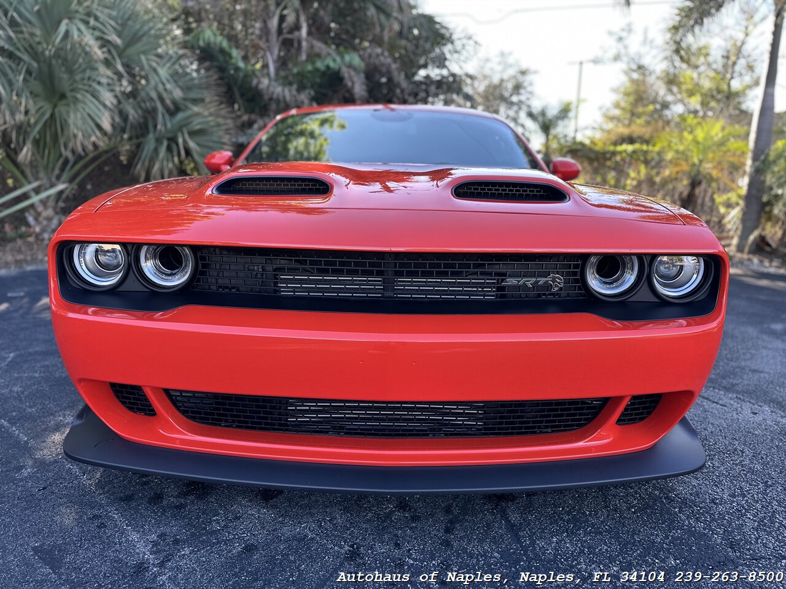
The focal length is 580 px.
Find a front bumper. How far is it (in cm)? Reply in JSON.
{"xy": [384, 481], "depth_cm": 150.6}
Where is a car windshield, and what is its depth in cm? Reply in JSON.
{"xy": [393, 139], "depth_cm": 269.7}
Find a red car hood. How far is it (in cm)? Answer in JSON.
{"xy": [390, 215], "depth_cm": 155.1}
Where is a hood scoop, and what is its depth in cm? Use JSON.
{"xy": [509, 191], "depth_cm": 178.5}
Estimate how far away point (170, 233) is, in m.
1.531
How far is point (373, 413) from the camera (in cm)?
159.6
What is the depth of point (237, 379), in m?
1.503
